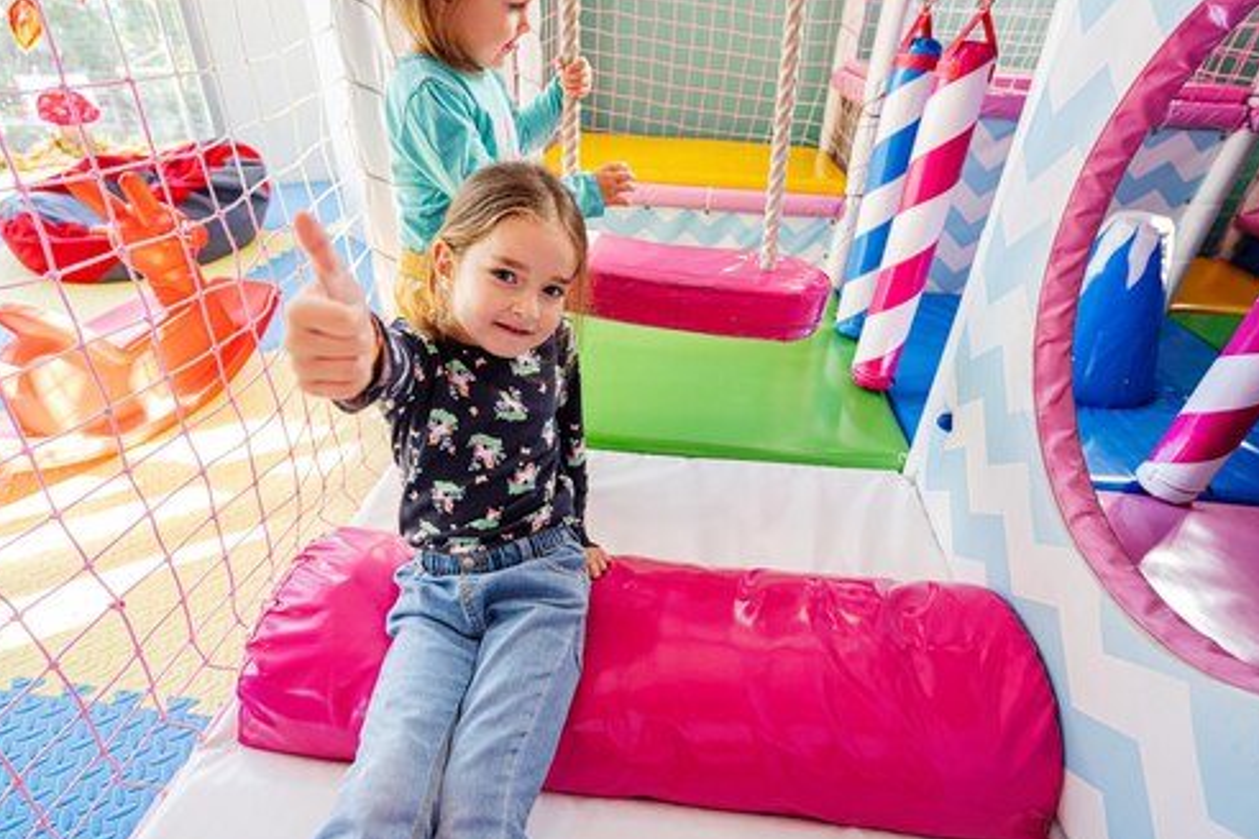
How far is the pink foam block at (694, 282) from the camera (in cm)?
112.4
